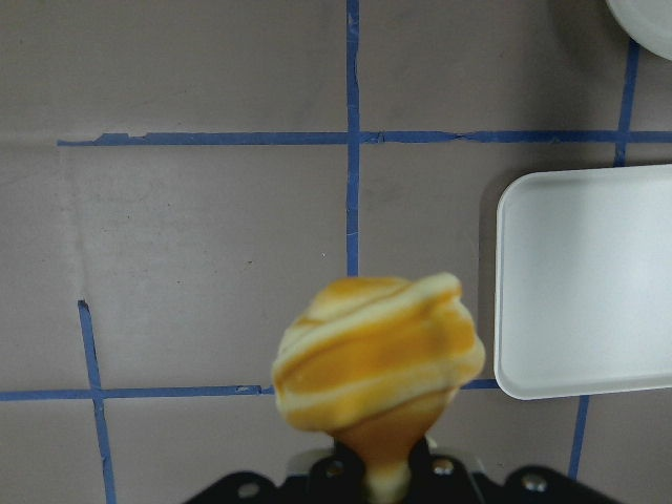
**How far from the camera would you say the point at column 275, row 377 is? (Unit: m) Digits only.**
0.118

**Next: the point at column 114, row 191 or the point at column 517, row 426, which is closer to the camera?**
point at column 114, row 191

**Distance of the point at column 116, row 306 from the lens? (Unit: m) Digits only.**
0.449

**depth of the point at column 209, row 465
(Unit: m) Digits only.**
0.496

**how far apart the point at column 114, row 191 and the point at column 116, row 306
(Unit: m) Digits only.**
0.106

